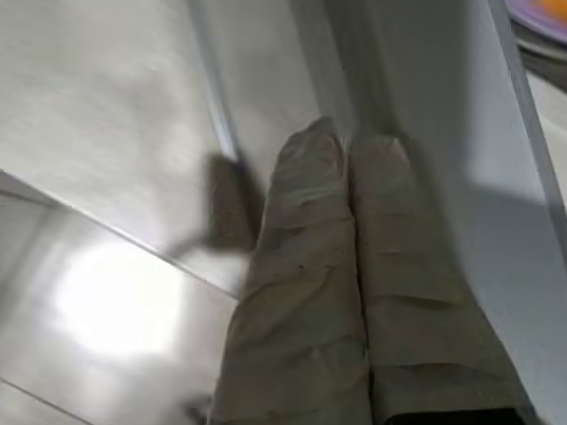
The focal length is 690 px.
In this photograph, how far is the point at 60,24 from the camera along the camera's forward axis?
409 mm

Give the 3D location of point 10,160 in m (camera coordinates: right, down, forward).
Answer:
(-0.161, -0.030, 0.401)

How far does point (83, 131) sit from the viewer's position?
1.340 feet

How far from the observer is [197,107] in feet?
1.373

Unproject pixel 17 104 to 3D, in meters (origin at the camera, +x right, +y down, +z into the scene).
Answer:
(-0.159, -0.064, 0.404)

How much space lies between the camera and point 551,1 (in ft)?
1.213

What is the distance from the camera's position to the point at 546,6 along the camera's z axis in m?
0.368

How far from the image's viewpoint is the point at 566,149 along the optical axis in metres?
0.451

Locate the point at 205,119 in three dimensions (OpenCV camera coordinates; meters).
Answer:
(-0.048, -0.057, 0.418)

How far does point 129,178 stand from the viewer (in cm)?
41.1

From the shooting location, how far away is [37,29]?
1.336 ft

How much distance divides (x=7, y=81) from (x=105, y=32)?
0.065 meters

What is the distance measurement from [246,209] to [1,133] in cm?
15.1

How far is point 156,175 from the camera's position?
41.3 cm
